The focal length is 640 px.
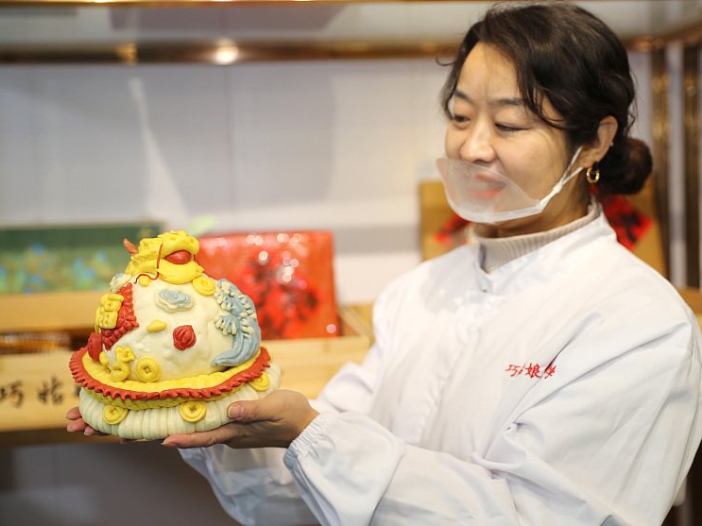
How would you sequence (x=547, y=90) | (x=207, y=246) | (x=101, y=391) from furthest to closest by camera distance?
1. (x=207, y=246)
2. (x=547, y=90)
3. (x=101, y=391)

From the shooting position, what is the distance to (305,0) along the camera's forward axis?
45.2 inches

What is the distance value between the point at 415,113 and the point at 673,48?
2.63ft

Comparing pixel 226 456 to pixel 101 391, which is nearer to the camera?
pixel 101 391

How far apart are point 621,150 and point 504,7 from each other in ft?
1.06

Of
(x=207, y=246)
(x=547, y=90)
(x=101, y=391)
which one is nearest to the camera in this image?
(x=101, y=391)

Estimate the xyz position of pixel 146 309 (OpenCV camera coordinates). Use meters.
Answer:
(-0.26, 0.06, 0.82)

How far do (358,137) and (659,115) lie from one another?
2.96 feet

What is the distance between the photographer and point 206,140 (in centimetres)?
179

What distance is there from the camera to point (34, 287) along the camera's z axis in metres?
1.68

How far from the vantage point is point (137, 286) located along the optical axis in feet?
2.79

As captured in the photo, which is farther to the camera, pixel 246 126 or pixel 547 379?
pixel 246 126

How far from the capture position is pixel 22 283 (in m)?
1.68

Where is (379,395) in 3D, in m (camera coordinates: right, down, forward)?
(0.05, 0.24, 1.15)

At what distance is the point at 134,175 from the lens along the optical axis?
69.9 inches

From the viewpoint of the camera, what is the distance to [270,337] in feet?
5.28

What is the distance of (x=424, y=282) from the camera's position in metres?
1.26

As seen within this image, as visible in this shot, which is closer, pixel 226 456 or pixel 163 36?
pixel 226 456

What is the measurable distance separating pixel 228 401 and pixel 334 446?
0.49 feet

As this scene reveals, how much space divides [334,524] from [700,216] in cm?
165

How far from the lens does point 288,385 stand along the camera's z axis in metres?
1.34

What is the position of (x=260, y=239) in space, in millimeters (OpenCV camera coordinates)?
(-235, -61, 1657)

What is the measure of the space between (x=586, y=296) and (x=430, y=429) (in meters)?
0.32
